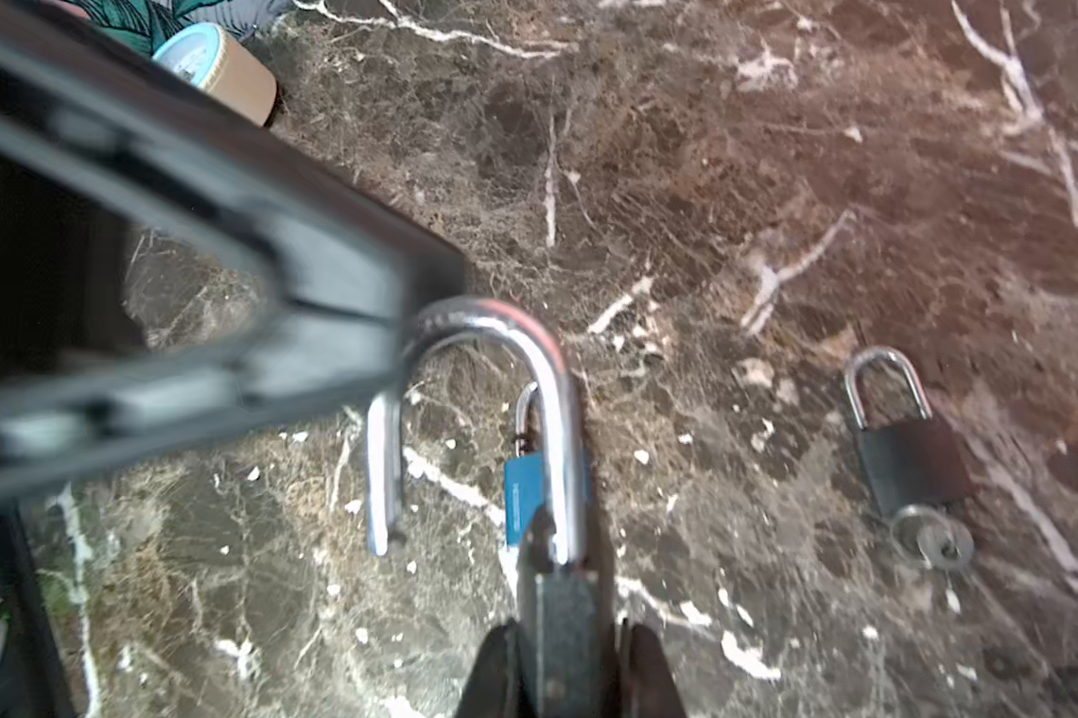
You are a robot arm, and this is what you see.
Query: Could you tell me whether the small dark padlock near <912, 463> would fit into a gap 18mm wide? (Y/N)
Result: N
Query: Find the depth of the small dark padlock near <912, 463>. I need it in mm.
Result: 227mm
